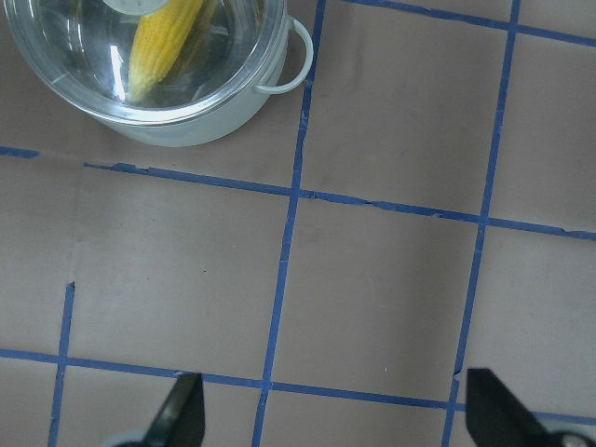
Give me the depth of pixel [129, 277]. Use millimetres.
518mm
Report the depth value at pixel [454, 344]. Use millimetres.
546mm
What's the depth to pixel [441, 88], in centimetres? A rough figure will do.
53cm
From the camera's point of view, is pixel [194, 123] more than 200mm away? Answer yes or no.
yes
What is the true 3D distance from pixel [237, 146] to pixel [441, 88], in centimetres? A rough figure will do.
26cm
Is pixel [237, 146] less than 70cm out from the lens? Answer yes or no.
yes
